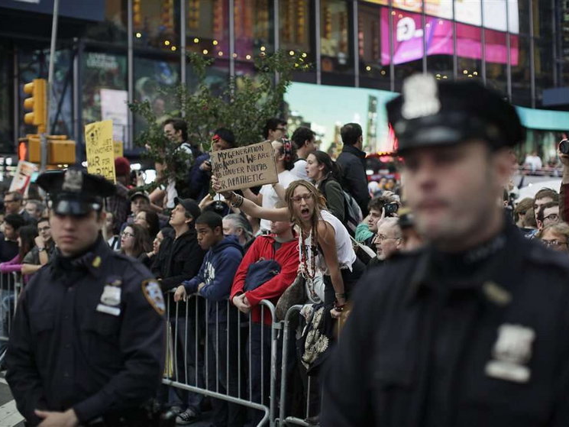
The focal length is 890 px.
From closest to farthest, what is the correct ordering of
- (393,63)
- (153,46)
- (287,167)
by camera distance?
(287,167) → (153,46) → (393,63)

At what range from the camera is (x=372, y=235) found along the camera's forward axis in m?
8.15

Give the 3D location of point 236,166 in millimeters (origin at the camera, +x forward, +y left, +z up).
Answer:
(7800, 419, 413)

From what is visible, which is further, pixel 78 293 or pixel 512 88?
pixel 512 88

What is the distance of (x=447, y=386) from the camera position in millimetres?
2184

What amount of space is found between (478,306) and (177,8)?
27477mm

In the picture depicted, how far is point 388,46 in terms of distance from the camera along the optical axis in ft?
114

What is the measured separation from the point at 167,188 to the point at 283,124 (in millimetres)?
1670

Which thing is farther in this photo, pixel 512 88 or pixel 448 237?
pixel 512 88

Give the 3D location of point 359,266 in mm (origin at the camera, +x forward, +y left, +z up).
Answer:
(6930, -581, -409)

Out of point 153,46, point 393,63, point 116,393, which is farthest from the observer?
point 393,63

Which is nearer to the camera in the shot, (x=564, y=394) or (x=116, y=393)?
(x=564, y=394)

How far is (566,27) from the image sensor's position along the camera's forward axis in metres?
40.6

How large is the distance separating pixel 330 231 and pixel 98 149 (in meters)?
5.19

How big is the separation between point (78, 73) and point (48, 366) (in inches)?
903

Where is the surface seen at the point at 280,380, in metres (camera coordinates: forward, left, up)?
(7.45, 0.03, -1.39)

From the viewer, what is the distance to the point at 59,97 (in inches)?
1023

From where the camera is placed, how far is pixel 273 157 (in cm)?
760

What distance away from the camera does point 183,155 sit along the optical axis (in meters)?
10.4

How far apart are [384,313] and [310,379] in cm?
466

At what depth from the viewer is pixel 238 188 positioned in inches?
302

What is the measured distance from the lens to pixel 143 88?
27.9m

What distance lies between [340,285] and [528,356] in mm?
4563
